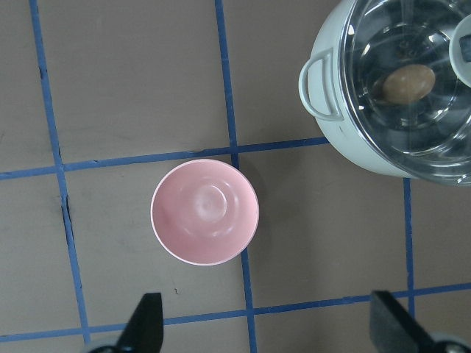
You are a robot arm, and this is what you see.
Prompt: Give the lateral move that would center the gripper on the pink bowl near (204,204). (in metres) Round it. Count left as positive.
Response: +0.06

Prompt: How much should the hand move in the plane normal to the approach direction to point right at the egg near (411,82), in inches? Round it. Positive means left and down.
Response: (-7, -6)

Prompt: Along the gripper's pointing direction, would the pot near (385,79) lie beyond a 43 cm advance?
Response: no

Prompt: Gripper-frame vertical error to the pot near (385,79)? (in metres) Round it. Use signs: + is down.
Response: -0.15

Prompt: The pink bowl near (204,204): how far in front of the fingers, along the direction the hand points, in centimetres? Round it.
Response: 31

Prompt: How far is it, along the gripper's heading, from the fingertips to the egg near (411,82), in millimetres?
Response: 247

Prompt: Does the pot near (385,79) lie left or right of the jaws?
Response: right

